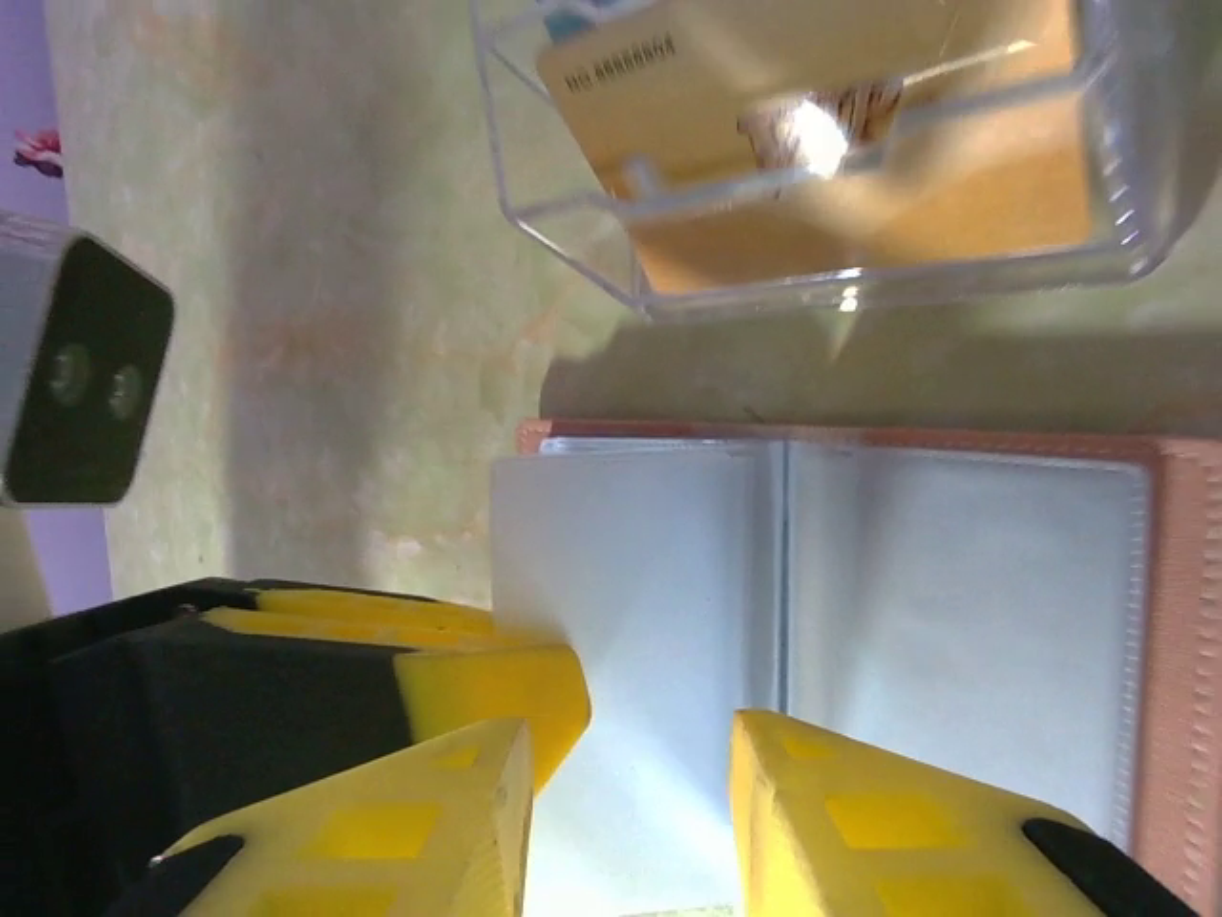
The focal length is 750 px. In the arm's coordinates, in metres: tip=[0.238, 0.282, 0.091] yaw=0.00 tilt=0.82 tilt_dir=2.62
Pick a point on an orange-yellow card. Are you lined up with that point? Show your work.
Orange-yellow card: pixel (802, 77)
Going straight down, the gripper lands at: (867, 629)
Gap right in the picture ≈ 0.002 m
Gap up in the picture ≈ 0.094 m
Picture right, in the arm's axes = (cos(yaw), sin(yaw)) = (cos(0.00), sin(0.00)) = (1.000, 0.000)
Picture up, in the arm's axes = (-sin(yaw), cos(yaw)) = (0.000, 1.000)
Move = gap right · picture right + gap up · picture up = 0.002 · (1.000, 0.000) + 0.094 · (0.000, 1.000) = (0.002, 0.094) m
New position = tip + move = (0.238, 0.282) + (0.002, 0.094) = (0.240, 0.376) m
Distance to move = √(0.002² + 0.094²) = 0.094 m
Lined up (within 0.02 m)? 0.094 ≥ 0.02, so no
